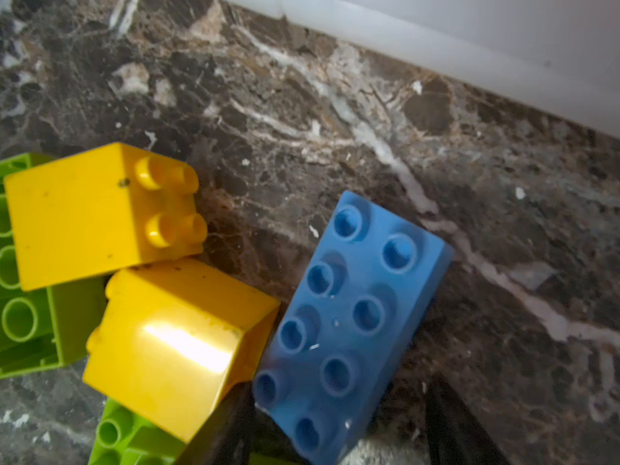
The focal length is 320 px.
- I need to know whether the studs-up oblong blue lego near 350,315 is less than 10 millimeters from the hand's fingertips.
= Nope
